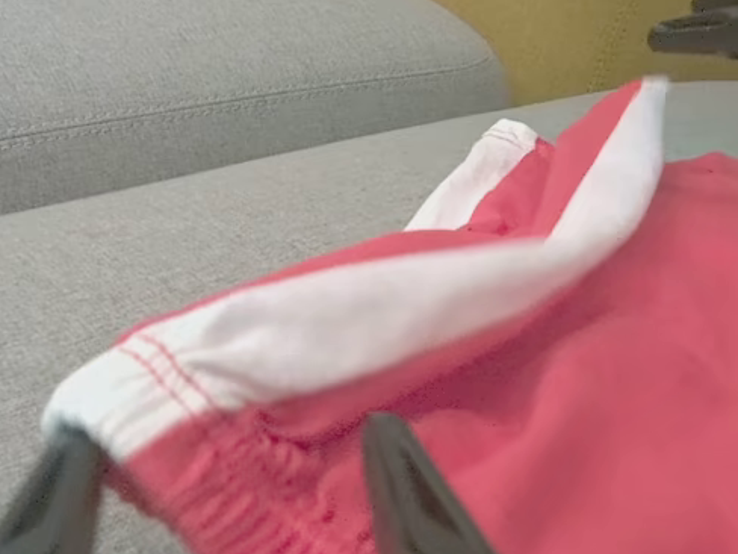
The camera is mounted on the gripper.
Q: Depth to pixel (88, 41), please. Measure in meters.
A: 0.442 m
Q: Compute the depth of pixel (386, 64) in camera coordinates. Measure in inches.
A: 21.5 in
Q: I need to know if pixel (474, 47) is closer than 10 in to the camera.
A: no
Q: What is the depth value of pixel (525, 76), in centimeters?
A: 68.4 cm
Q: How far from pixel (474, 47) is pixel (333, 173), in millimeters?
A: 348 mm
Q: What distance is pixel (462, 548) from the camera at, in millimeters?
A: 81 mm
